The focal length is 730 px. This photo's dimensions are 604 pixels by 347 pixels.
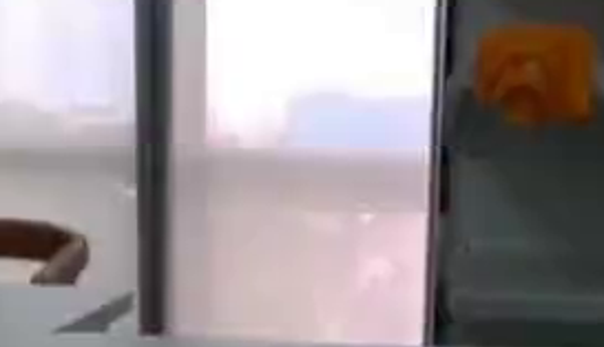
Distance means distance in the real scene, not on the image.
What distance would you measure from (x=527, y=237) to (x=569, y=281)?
0.28 meters

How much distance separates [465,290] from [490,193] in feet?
1.24

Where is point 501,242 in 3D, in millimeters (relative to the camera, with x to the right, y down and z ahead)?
(420, 144, 1495)

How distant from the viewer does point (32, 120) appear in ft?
6.44

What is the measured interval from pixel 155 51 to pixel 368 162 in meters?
0.58

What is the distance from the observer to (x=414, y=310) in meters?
1.72

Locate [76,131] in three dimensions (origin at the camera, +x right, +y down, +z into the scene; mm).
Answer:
(-548, -97, 1941)

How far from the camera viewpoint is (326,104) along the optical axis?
1772mm

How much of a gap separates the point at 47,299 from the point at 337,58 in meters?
1.09

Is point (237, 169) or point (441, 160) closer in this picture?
point (441, 160)

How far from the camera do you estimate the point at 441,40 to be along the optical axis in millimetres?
1533

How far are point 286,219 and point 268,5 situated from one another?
20.08 inches

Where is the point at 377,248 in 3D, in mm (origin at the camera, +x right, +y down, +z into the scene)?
(183, 181, 1745)

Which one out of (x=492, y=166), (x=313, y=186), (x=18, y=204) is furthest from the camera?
(x=18, y=204)

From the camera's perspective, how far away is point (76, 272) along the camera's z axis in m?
1.54

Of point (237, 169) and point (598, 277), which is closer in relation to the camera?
point (598, 277)

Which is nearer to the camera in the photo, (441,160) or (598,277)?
(598,277)

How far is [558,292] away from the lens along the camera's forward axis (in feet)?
3.75

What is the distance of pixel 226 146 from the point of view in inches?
72.52

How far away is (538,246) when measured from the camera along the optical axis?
1.48m

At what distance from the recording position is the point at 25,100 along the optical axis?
1965 mm

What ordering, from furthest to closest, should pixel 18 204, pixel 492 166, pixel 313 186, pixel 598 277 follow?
pixel 18 204, pixel 313 186, pixel 492 166, pixel 598 277

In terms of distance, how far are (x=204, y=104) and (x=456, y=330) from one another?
0.83 metres
